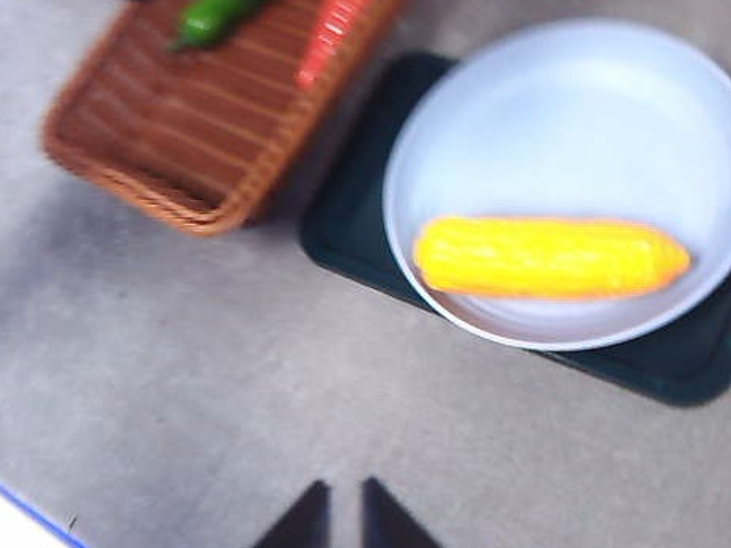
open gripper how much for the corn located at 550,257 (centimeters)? 4.2 cm
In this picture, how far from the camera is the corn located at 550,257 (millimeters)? It's roughly 364 mm from the lens.
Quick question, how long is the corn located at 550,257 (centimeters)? I'd put the corn located at 550,257 at 13.9 cm.
